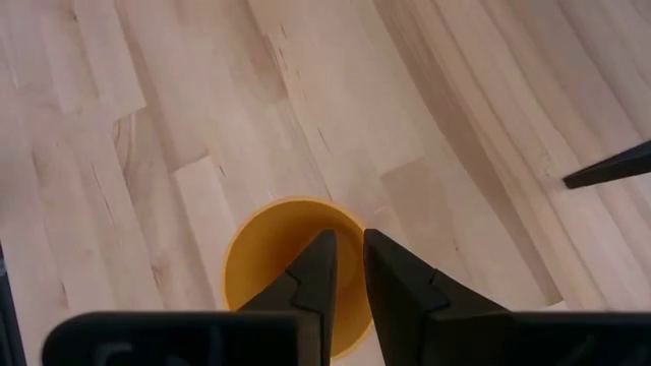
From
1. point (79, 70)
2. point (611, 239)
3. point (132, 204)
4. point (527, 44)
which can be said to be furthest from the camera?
point (79, 70)

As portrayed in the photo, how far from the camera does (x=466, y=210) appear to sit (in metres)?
0.290

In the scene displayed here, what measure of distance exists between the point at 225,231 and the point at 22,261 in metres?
0.220

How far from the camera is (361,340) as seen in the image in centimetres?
17.1

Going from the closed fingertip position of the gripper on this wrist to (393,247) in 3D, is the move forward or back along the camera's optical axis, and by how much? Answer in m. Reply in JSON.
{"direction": "back", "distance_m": 0.018}

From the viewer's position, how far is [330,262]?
80mm

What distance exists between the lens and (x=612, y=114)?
0.282 metres

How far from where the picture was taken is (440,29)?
1.025 feet

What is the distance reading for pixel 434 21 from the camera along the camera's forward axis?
12.37 inches

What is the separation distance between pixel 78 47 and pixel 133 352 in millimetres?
447

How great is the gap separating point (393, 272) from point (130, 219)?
328 millimetres

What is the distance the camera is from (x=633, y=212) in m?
0.271

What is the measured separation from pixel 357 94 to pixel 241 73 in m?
0.119

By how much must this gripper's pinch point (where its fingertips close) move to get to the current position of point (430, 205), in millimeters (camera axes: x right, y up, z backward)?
(85, 0, -185)

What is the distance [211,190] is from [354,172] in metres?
0.140

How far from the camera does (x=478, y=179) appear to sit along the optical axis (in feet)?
0.955

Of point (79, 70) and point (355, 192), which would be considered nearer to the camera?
point (355, 192)

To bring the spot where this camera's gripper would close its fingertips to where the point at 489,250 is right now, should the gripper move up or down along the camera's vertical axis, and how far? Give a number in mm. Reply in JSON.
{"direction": "down", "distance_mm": 37}

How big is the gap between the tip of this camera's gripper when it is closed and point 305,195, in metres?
0.203

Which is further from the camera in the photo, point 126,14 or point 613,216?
point 126,14

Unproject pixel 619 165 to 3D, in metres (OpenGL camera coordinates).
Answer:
(0.198, 0.014, -0.218)

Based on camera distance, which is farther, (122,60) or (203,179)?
(122,60)

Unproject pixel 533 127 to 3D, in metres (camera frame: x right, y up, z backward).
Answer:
(0.186, 0.051, -0.289)

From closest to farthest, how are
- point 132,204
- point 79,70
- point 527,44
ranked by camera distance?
point 527,44
point 132,204
point 79,70

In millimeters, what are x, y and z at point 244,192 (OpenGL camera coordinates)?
(-75, -7, -318)

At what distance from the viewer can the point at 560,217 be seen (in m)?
0.278

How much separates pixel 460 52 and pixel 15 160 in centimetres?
47.2
